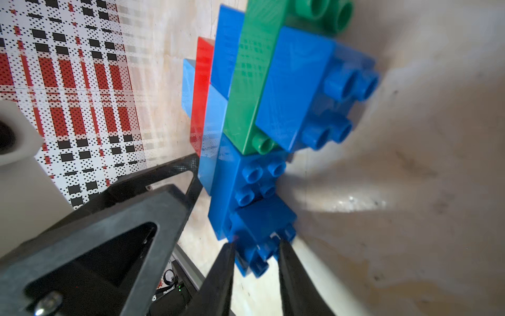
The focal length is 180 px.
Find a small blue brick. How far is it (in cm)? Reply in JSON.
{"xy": [246, 176], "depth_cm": 8.2}
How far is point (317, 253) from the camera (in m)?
0.10
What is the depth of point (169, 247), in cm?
8.2
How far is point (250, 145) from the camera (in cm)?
7.8
